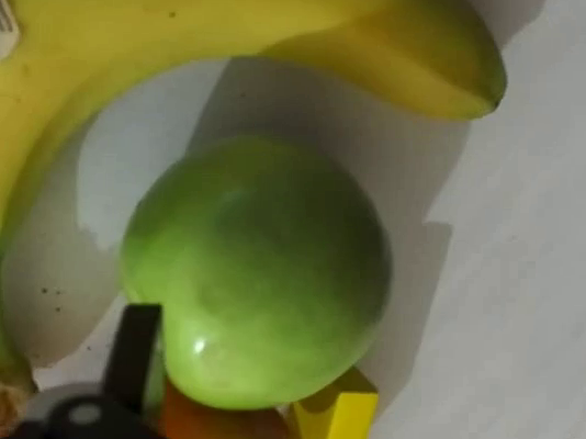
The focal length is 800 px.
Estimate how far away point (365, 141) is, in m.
0.26
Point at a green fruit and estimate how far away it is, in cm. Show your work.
Position in the image: (258, 273)
Opposite edges: (195, 153), (325, 386)
Apparent size = sqrt((325 - 195)^2 + (386 - 153)^2) = 267 px
Actual size: about 6.9 cm
Distance = focal length * actual size / apparent size = 800 * 6.9 / 267 = 20.7 cm
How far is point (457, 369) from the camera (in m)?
0.30
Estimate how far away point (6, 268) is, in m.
0.23
